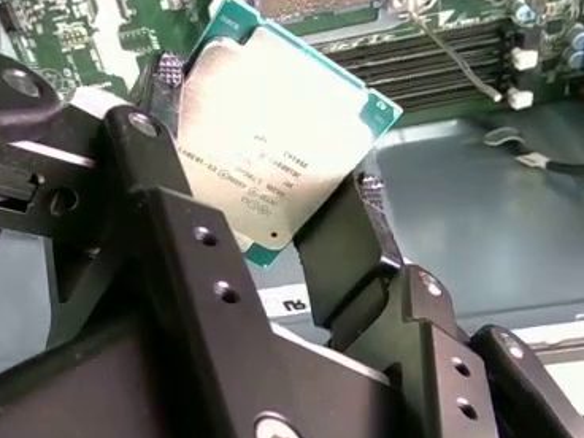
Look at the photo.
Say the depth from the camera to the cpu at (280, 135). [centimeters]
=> Close to 15.0 centimeters.
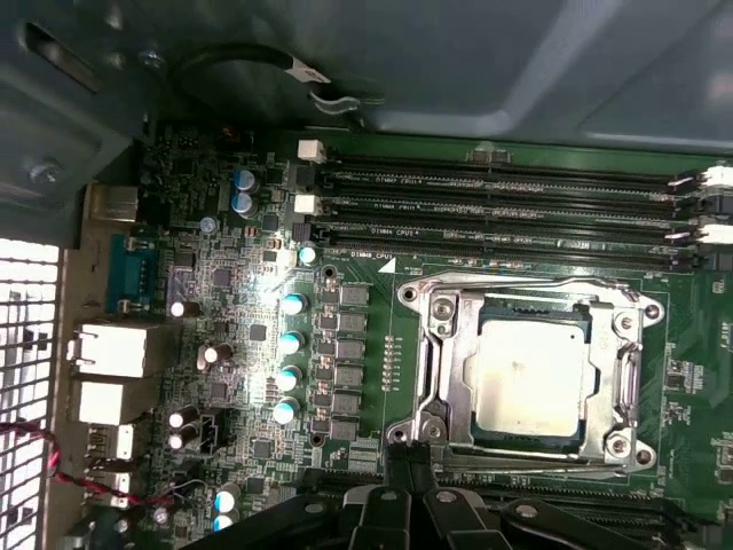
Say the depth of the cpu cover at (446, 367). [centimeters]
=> Close to 17.2 centimeters.
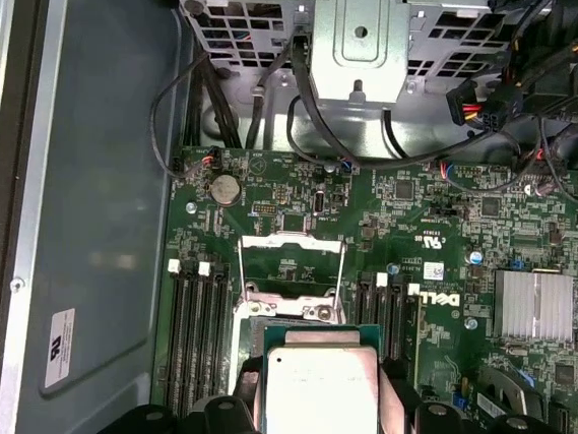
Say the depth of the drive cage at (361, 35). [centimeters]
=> Close to 20.4 centimeters.
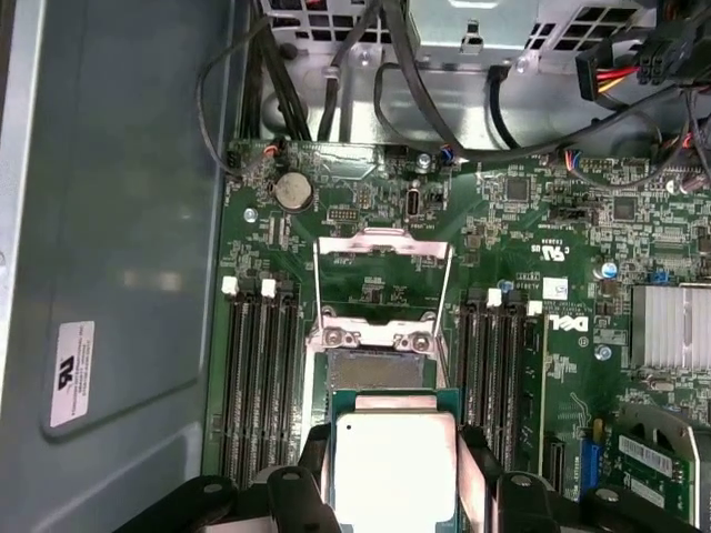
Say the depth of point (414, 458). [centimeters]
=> Close to 14.7 centimeters.
